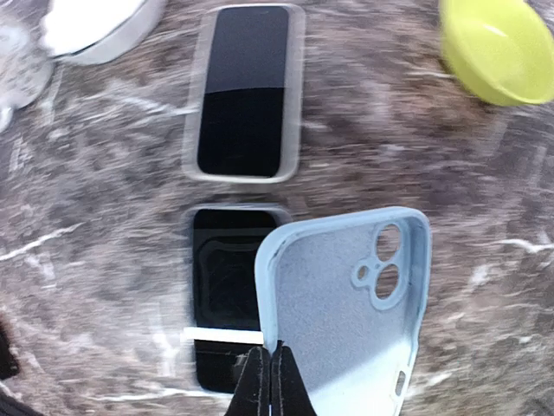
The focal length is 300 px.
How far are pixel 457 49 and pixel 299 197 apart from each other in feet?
0.528

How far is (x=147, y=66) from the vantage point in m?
0.228

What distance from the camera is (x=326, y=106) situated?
0.690ft

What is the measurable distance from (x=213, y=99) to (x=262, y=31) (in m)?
0.068

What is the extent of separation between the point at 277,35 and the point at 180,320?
235 mm

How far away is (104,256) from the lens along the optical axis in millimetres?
226

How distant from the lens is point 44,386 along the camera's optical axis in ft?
0.762

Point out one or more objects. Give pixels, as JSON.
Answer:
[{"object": "light blue phone case", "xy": [346, 303]}]

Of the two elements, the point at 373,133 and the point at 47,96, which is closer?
the point at 373,133

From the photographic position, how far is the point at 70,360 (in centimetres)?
22.8

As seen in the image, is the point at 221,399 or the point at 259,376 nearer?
the point at 259,376

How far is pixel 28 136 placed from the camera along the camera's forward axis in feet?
0.798

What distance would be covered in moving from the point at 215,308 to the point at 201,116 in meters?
0.142

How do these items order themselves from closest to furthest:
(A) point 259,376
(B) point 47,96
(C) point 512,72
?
(A) point 259,376
(C) point 512,72
(B) point 47,96

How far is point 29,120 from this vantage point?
0.244 metres

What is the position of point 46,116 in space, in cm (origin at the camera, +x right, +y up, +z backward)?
(-23.4, 9.7, -24.1)

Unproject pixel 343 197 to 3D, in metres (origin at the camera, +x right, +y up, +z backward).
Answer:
(0.053, 0.008, -0.207)

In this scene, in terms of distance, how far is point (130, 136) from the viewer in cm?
22.7
